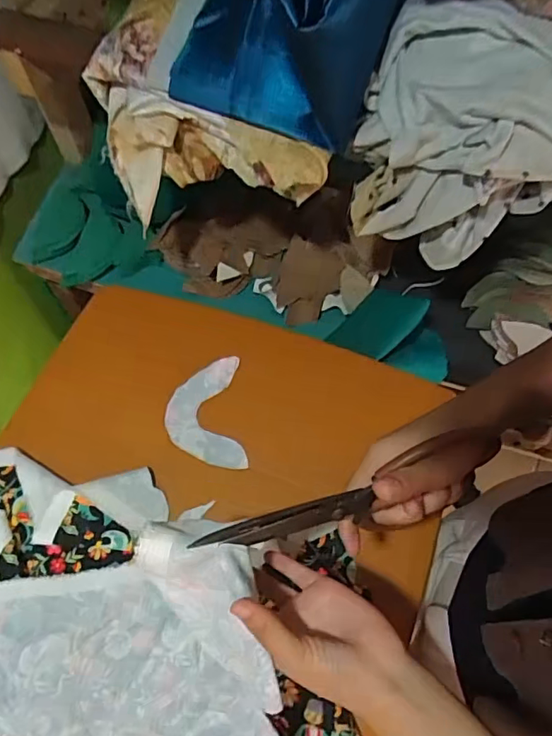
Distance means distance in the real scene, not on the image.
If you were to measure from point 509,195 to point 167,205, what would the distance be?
1.545 ft

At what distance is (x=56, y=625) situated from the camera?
0.49 m

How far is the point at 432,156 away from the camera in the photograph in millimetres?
526

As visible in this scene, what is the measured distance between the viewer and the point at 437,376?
72.0 centimetres

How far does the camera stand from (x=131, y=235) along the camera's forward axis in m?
0.83

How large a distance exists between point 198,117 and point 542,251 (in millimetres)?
474

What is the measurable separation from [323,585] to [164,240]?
0.60 meters

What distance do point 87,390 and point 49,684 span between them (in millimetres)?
378

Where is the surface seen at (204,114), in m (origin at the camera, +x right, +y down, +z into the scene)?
(-0.068, -0.233, 0.563)

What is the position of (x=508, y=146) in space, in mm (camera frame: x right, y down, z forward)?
(194, -179, 487)

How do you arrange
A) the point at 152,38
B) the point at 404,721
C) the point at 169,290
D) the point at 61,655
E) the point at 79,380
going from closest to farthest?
the point at 404,721 → the point at 61,655 → the point at 152,38 → the point at 79,380 → the point at 169,290

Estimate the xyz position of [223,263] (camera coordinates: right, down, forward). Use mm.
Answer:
(-74, -138, 794)

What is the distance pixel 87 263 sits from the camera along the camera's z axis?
83.8 cm

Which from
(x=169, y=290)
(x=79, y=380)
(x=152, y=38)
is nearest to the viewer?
(x=152, y=38)

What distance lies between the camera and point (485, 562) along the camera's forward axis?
1.246ft

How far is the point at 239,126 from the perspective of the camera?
558mm

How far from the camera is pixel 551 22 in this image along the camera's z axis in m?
0.51

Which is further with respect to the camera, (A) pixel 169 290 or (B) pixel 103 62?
(A) pixel 169 290

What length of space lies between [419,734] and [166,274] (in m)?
0.68

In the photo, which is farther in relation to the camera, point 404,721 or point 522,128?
point 522,128

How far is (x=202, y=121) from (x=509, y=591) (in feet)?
1.63

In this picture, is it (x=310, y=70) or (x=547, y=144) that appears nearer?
(x=547, y=144)

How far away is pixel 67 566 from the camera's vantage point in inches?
20.68
